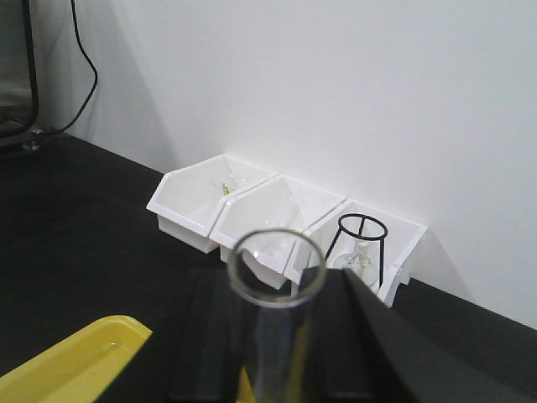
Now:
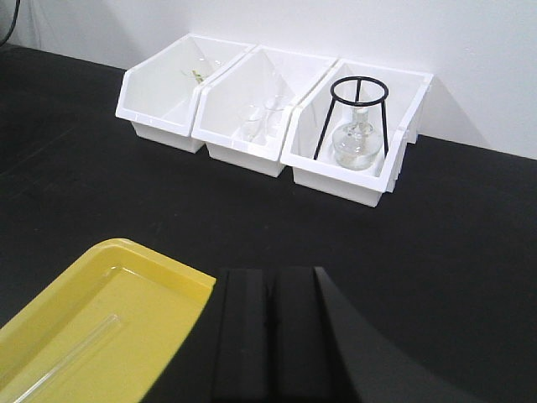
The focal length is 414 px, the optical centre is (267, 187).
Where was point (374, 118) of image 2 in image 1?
[373, 253]
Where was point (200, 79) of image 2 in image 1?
[227, 191]
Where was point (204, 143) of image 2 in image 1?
[218, 246]
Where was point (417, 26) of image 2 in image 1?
[417, 184]
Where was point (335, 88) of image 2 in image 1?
[342, 220]
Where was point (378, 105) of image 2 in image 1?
[378, 242]
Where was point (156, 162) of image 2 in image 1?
[171, 255]
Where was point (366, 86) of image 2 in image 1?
[369, 224]
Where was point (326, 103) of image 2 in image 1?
[333, 232]
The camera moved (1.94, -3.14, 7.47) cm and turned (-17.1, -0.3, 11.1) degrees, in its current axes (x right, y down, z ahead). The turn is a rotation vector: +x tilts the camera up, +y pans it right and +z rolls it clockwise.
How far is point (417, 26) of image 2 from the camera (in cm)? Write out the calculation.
In image 1: (417, 184)
Lens distortion: small
Without the rotation = (417, 184) rotated by (17.1, 0.3, -11.1) degrees = (412, 25)
Shift in x = 412 - 417 = -5 px, too small to triangulate
Estimated depth ≈ 63.7 cm
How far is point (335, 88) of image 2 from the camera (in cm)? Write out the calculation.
In image 1: (342, 220)
Lens distortion: small
Without the rotation = (342, 220) rotated by (17.1, 0.3, -11.1) degrees = (339, 80)
Shift in y = 80 - 88 = -8 px, too small to triangulate
Estimated depth ≈ 62.5 cm
